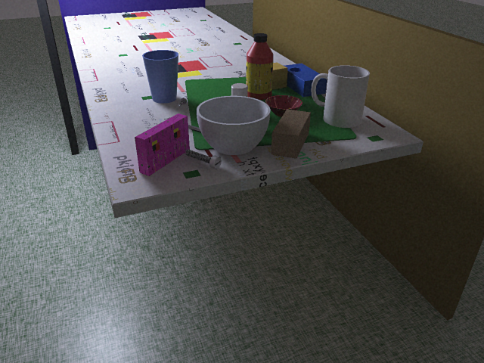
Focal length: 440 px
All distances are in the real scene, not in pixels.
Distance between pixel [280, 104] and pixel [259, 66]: 3.9 inches
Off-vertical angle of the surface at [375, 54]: 0°
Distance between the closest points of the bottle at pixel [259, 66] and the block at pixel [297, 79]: 2.4 inches
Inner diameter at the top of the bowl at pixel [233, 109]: 4.9 inches
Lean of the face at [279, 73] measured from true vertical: 1°
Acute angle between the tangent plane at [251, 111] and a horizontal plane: 79°
